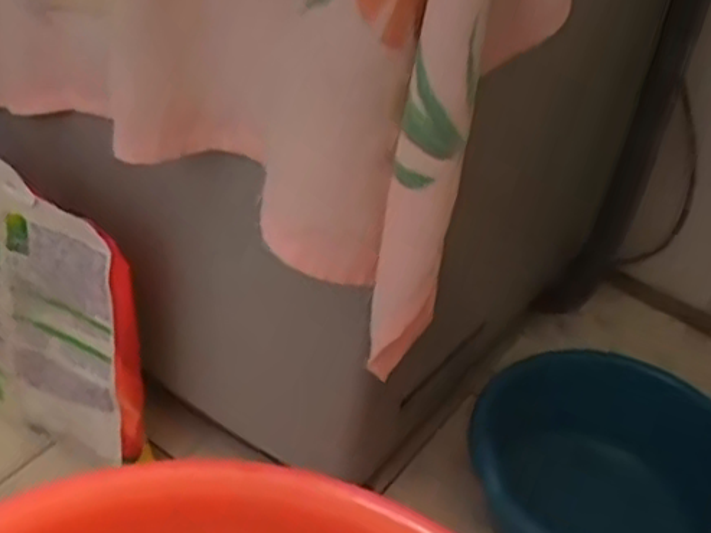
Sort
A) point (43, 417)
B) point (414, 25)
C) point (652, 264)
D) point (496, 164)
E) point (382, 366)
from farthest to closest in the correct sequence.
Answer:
point (652, 264) > point (496, 164) > point (43, 417) > point (382, 366) > point (414, 25)

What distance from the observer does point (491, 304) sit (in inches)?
56.89

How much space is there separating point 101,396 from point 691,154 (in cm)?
67.8

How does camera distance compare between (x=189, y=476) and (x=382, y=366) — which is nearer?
(x=189, y=476)

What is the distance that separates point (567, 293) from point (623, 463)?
1.466ft

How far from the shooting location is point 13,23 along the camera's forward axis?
0.675 meters

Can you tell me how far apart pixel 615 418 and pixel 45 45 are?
0.670 m

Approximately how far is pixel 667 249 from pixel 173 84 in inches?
33.84

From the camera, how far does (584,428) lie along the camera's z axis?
0.934 m

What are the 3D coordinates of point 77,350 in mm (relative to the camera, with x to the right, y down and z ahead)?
(-251, 76, 773)

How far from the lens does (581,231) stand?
1.210 meters

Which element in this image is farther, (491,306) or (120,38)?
(491,306)

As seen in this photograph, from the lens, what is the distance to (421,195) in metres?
0.505

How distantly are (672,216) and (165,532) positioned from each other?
0.888m

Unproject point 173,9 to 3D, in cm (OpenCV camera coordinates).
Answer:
(-11.3, -16.0, 53.5)

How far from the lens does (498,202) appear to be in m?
1.216

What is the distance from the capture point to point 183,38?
0.546 m

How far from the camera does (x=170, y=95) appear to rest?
0.561 meters

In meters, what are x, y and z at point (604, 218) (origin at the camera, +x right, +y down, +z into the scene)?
(0.332, -0.064, 1.166)

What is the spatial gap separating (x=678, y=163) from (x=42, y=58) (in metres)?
0.697

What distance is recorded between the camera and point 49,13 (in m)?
0.665

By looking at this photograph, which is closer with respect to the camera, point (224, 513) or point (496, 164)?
point (224, 513)

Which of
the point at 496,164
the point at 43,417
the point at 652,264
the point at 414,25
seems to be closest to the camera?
the point at 414,25
